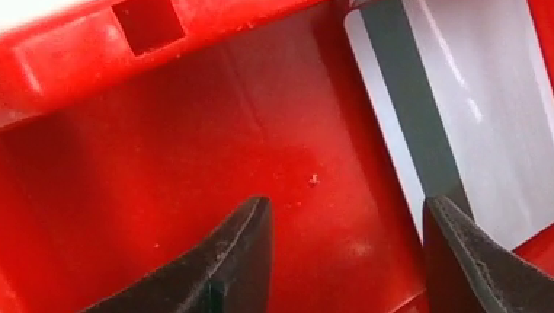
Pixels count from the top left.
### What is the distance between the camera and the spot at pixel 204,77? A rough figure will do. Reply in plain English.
The camera is separated from the spot at pixel 204,77 by 161mm.

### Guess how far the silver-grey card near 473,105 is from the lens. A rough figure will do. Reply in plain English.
The camera depth at the silver-grey card near 473,105 is 178mm.

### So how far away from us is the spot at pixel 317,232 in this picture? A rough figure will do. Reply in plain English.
The distance from the camera to the spot at pixel 317,232 is 176mm.

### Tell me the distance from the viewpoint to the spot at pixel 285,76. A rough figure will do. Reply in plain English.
The spot at pixel 285,76 sits 167mm from the camera.

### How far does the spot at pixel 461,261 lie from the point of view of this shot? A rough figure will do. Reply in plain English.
Looking through the camera, the spot at pixel 461,261 is about 99mm away.

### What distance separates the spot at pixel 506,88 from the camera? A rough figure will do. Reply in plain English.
The spot at pixel 506,88 sits 182mm from the camera.

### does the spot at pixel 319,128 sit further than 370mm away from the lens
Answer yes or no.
No

